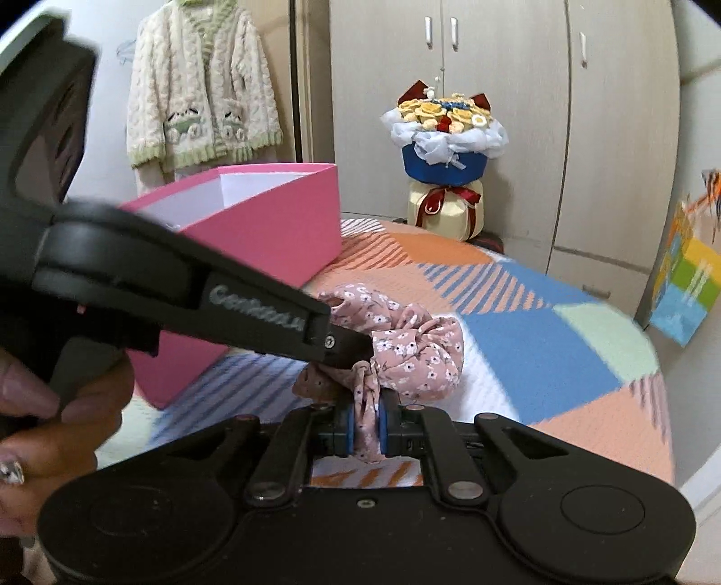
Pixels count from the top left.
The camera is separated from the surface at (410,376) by 0.136 m.
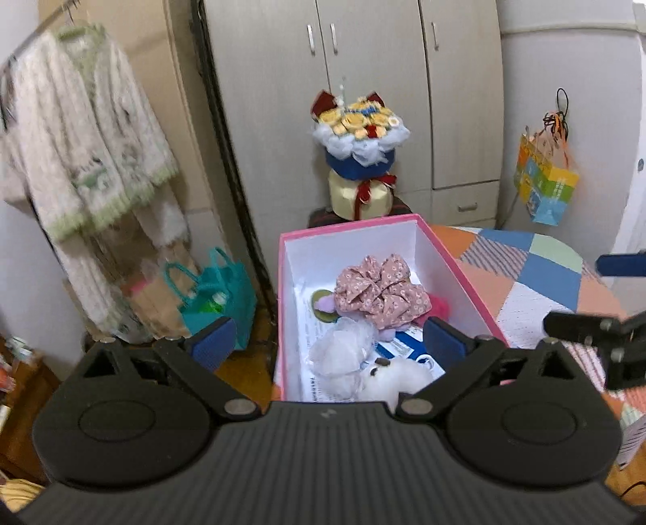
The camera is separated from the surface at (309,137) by 0.963 m.
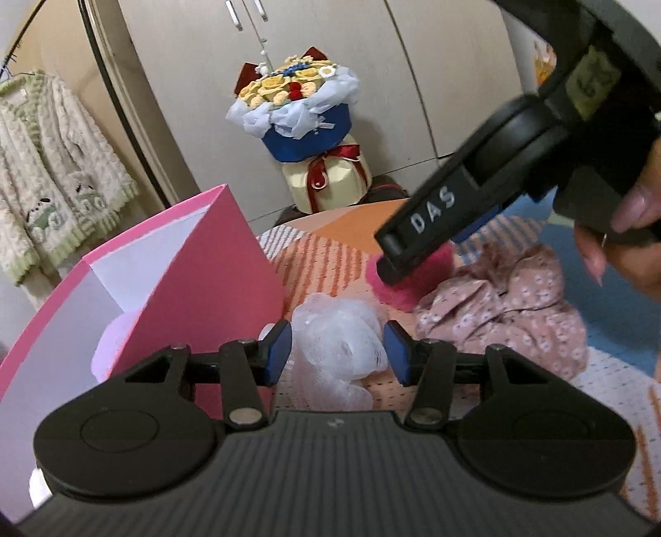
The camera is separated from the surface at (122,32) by 0.716 m.
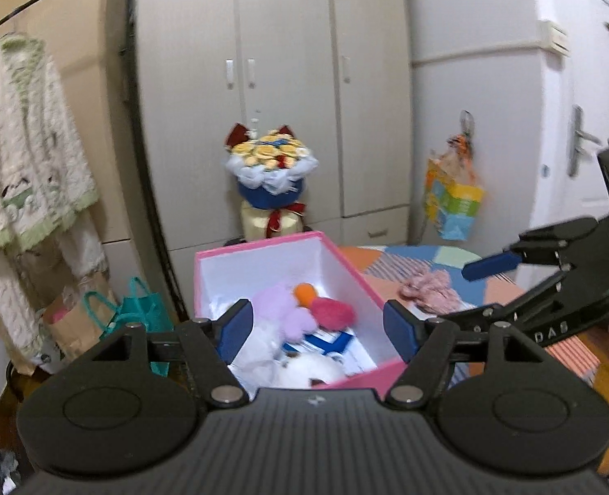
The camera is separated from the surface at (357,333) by 0.420 m.
